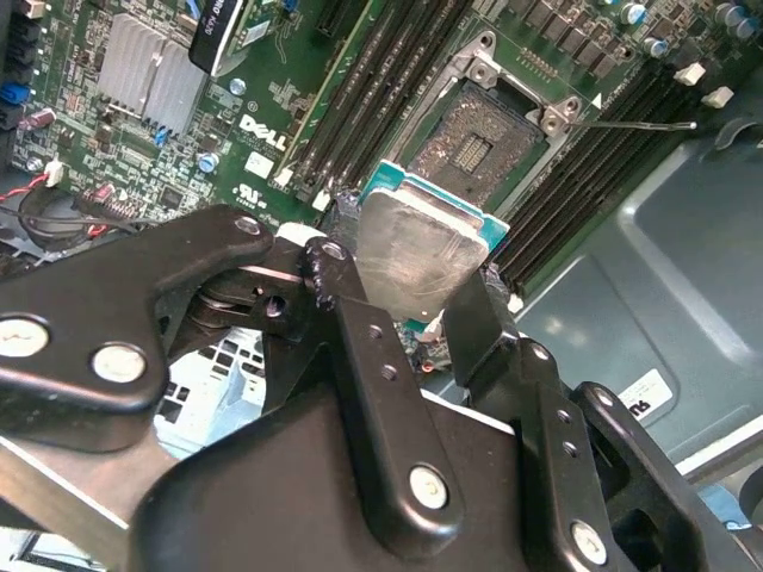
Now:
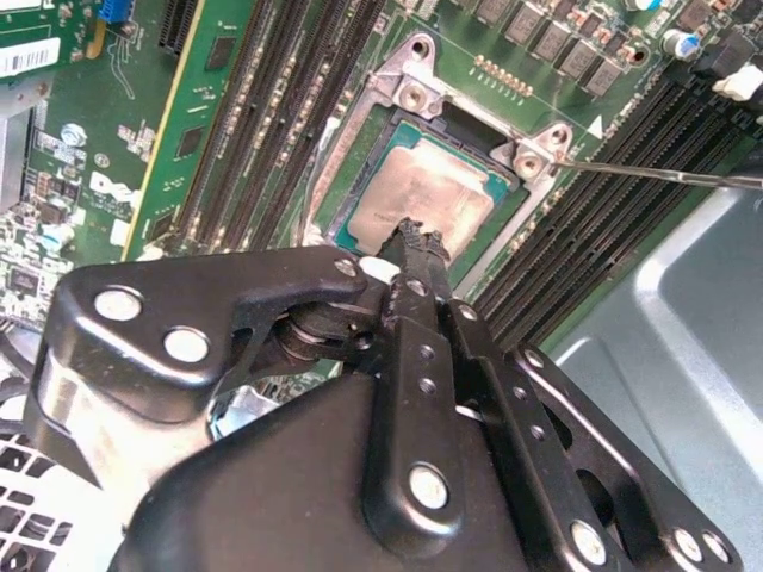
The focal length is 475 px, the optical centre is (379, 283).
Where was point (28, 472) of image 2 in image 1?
hidden
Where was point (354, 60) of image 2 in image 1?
[443, 46]
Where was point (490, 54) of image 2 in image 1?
[531, 47]
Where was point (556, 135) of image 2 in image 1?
[570, 104]
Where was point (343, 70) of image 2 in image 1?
[435, 52]
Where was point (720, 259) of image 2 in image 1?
[675, 194]
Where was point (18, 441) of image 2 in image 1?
hidden
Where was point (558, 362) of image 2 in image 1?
[561, 275]
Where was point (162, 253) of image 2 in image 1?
[289, 177]
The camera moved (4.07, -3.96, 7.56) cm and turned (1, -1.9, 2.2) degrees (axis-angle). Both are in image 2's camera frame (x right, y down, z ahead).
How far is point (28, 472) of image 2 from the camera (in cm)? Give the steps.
Match in image 1: hidden, so can't triangulate
Depth by eye ≈ 23.2 cm
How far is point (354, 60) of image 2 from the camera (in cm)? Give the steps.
Match in image 1: (443, 46)
Lens distortion: small
Corrected for the turn = (443, 46) rotated by (-1, 1.9, -2.2) degrees = (450, 53)
Shift in x = 450 − 354 = 96 px
Pixels from centre = 450 − 379 = 71 px
Depth = (focal length × move right − pixels from centre × move ahead) ÷ shift = (475 × 4.07 − 71 × 7.56) ÷ 96 = (1933.25 − 536.76) ÷ 96 = 1396.49 ÷ 96 = 14.5 cm
